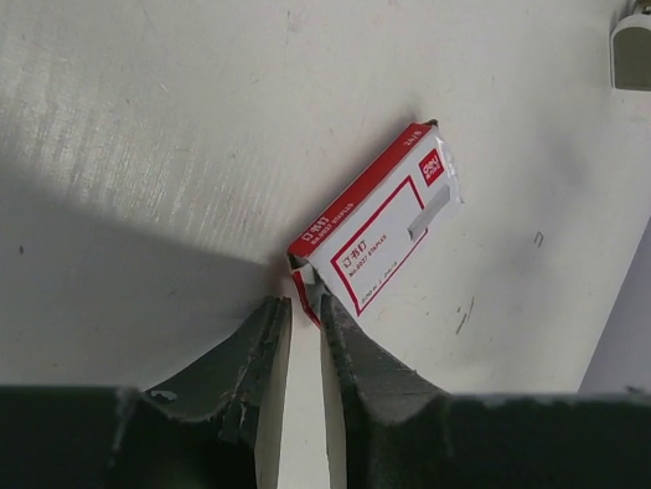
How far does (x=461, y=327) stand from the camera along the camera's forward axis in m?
0.28

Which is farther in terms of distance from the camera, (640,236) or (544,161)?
(640,236)

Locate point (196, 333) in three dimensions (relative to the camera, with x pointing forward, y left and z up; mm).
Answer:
(131, 35, -24)

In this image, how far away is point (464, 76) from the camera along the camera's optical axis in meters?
0.19

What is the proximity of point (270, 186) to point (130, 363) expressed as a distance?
2.31 inches

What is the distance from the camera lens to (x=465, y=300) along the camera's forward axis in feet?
0.88

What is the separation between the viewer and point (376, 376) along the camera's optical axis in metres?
0.09

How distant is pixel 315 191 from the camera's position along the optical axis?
14.9 cm

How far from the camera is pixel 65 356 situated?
10.4 cm

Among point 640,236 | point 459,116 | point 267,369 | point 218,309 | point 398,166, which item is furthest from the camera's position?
point 640,236

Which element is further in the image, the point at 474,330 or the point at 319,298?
the point at 474,330

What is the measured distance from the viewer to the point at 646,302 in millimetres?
663

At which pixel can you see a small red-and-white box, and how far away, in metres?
(375, 236), 0.155 metres

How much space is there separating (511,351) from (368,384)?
0.32 meters

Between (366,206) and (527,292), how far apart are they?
24.1cm

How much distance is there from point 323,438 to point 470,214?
12.4cm

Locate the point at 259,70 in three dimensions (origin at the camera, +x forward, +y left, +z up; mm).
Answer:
(120, 16, 43)

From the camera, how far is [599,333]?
639mm

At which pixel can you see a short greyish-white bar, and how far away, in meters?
[637,49], 0.306 meters
